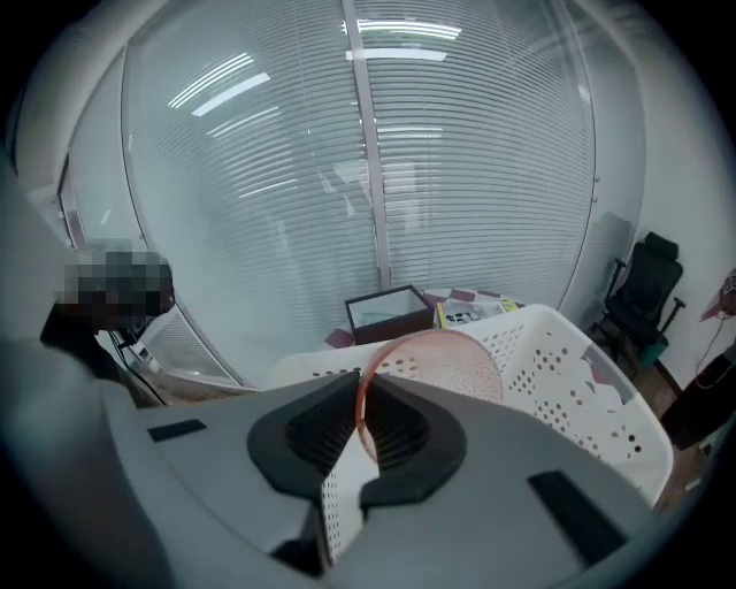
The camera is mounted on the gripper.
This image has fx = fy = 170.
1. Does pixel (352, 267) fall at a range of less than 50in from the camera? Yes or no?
Yes.
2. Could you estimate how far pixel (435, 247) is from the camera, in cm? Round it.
58
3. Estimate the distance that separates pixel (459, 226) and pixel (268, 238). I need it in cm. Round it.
67
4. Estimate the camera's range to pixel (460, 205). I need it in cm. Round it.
50
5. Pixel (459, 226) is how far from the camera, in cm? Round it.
54
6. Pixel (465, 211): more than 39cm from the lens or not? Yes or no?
Yes.
